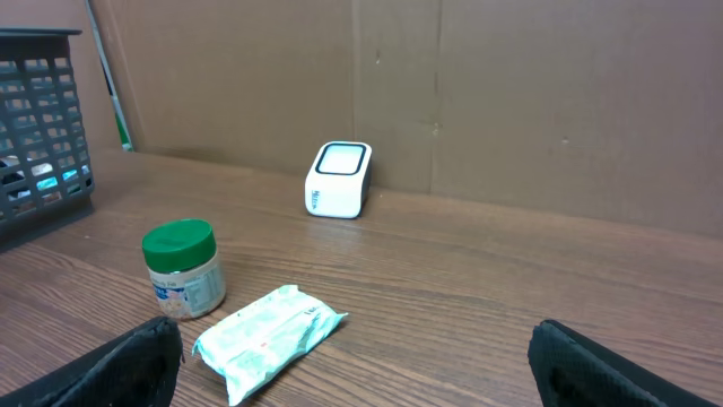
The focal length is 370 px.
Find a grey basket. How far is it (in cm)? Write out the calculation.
Position in the image: (46, 175)
Edge pixels: (46, 28), (46, 211)
Apparent size = 211 - 28 = 183 px
True size ≈ 26.6 cm
Distance from the camera = focal length · true size / apparent size = 370 · 26.6 / 183 = 53.8 cm
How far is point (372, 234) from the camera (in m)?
0.531
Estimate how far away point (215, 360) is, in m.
0.293
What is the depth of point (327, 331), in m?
0.345
